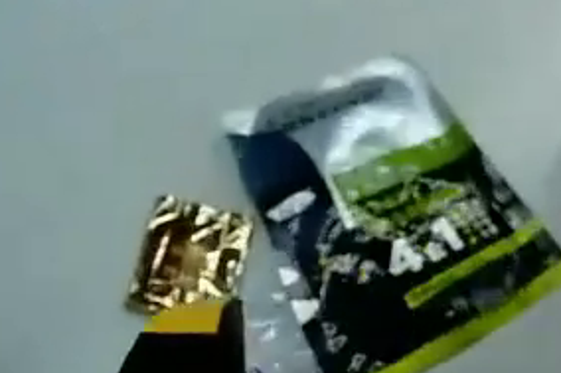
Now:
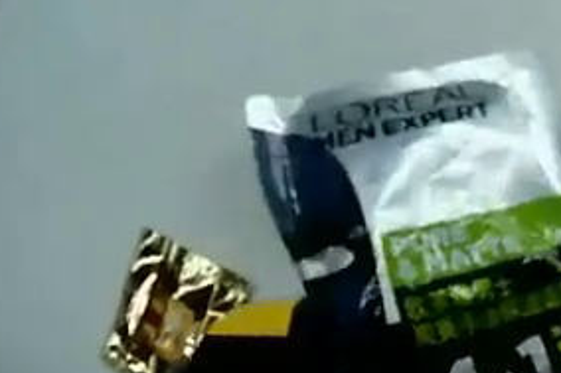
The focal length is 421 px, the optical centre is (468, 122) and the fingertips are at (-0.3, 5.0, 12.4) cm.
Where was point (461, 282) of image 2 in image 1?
[388, 193]
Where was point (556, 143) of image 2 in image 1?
[432, 106]
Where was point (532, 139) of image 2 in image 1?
[416, 106]
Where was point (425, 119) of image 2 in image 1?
[344, 105]
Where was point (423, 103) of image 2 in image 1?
[341, 96]
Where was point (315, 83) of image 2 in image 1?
[265, 90]
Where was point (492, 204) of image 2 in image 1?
[397, 147]
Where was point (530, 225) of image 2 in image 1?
[424, 156]
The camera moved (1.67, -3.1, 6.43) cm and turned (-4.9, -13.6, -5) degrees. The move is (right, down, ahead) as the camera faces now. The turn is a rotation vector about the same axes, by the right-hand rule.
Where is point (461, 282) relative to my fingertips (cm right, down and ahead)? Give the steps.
Match in image 1: (388, 193)
Lens distortion: small
Corrected for the turn = (388, 193) rotated by (4.9, 13.6, 5) degrees = (485, 153)
Shift in y = 153 − 282 = -129 px
Pixels from centre = 153 − 122 = 31 px
Depth = (focal length × move down − pixels from centre × move ahead) ÷ shift = (421 × (-3.1) − 31 × 6.43) ÷ (-129) = (-1305.1 − 199.33) ÷ (-129) = -1504.43 ÷ (-129) = 11.7 cm
Right of the camera ≈ -0.2 cm
Down from the camera ≈ 4.7 cm
From the fingertips = (right, down, depth) − fingertips = (-0.2, 4.7, 11.7) − (-0.3, 5.0, 12.4) = (0.1, -0.3, -0.7) cm
Would the fingertips close on that exact spot? yes
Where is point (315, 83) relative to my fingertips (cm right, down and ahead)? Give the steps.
Match in image 1: (265, 90)
Lens distortion: too large to triangulate
Estimated depth ≈ 16.8 cm
Right of the camera ≈ -6.5 cm
Down from the camera ≈ -1.6 cm
From the fingertips = (right, down, depth) − fingertips = (-6.5, -1.6, 16.8) − (-0.3, 5.0, 12.4) = (-6.2, -6.6, 4.4) cm
Would the fingertips close on that exact spot? no
